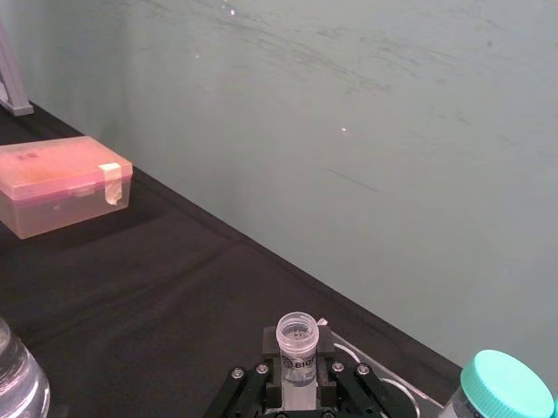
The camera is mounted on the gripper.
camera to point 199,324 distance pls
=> I'd say 0.299 m.
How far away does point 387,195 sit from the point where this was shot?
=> About 0.672 m from the camera.
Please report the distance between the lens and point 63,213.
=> Around 0.340 m.
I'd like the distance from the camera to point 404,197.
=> Around 0.656 m.
